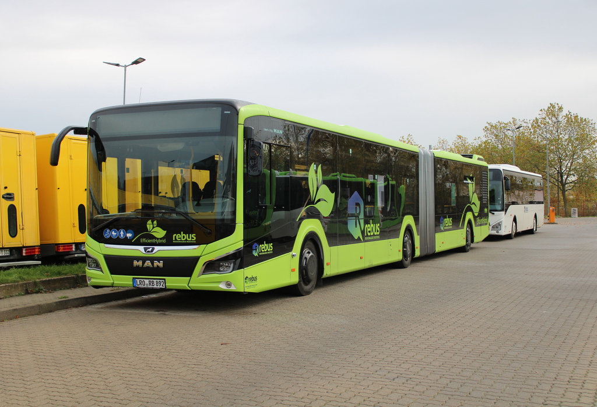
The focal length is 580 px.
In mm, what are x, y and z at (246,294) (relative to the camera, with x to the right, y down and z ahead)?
(-963, 1673, 10656)

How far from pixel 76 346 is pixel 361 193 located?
23.8ft

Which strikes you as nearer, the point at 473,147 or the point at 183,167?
the point at 183,167

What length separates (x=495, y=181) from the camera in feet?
85.4

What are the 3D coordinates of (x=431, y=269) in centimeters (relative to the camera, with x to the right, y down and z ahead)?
(342, 169, 1490)

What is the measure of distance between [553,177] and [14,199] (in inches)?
2290

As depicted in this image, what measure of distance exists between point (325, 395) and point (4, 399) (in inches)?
105

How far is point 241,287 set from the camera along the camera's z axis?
8.34 m

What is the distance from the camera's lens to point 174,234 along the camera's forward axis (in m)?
8.36

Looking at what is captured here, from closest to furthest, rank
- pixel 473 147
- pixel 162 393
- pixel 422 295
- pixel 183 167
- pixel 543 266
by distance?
pixel 162 393
pixel 183 167
pixel 422 295
pixel 543 266
pixel 473 147

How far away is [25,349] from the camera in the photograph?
6570 millimetres

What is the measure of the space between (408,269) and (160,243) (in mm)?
8179

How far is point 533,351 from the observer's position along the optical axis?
20.7 ft

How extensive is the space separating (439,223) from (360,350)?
11.6 m

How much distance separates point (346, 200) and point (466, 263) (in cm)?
599

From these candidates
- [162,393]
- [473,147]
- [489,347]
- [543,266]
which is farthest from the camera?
[473,147]

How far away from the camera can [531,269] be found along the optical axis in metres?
14.7

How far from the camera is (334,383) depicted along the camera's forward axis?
514 centimetres

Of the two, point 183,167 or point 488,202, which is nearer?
point 183,167

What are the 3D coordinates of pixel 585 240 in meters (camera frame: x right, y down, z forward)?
(12.73, 1.64, 25.66)

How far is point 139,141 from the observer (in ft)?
28.3

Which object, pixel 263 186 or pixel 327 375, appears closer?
pixel 327 375

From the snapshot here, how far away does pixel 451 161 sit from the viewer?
61.8ft
